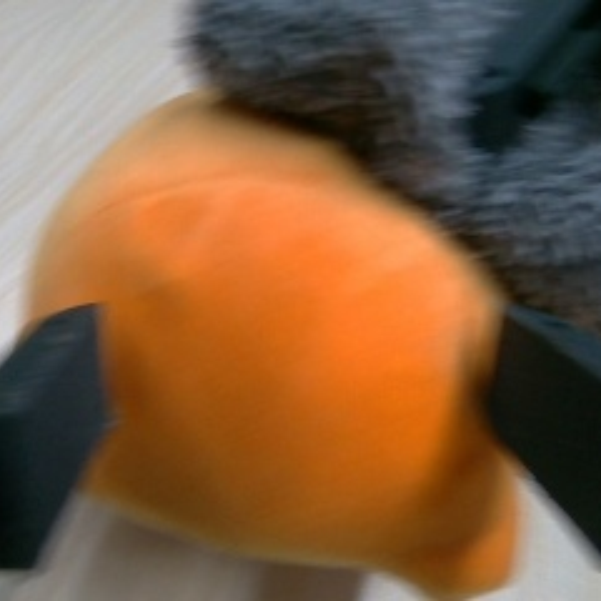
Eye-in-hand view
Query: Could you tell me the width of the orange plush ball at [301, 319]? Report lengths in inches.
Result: about 3.2 inches
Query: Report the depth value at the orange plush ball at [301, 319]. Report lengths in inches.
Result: about 3.7 inches
